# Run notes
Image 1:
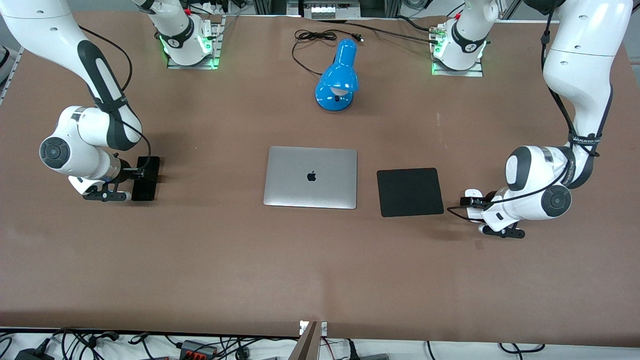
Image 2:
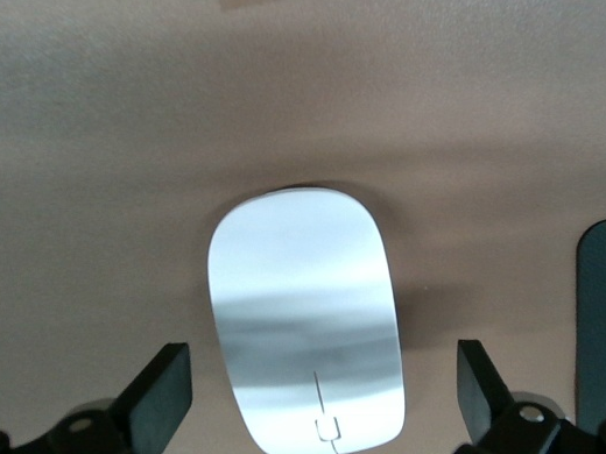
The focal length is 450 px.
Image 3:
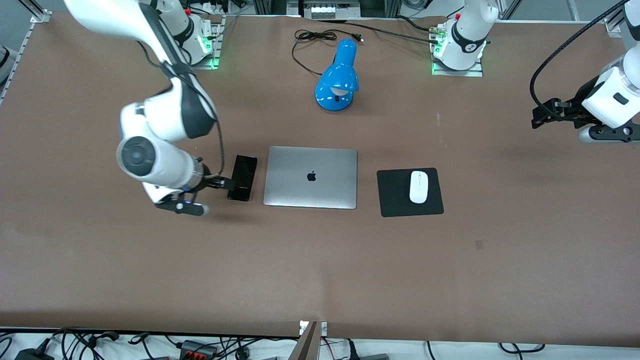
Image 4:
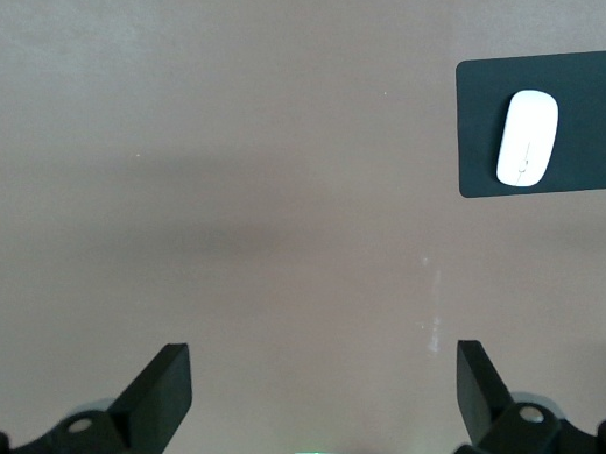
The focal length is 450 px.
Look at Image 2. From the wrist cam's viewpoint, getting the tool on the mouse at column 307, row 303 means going up.
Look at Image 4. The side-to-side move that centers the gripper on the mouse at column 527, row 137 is 8.1 inches right.
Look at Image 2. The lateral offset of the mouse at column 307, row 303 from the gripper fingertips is 0.2 inches left.
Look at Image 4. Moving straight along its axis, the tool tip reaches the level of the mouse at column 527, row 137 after 14.1 inches.
